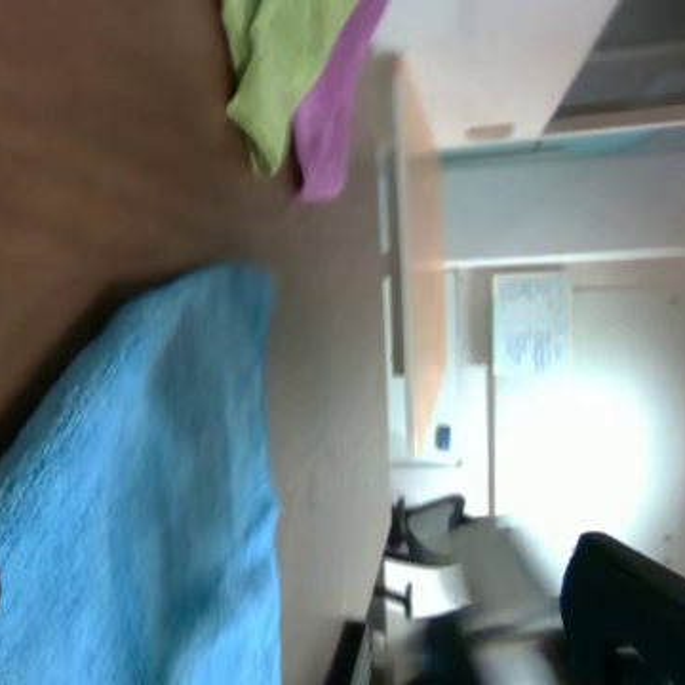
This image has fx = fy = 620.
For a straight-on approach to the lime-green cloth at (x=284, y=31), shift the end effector 0.2 inches to the right and 3.1 inches up.
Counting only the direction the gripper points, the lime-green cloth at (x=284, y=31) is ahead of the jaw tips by 14.2 inches.
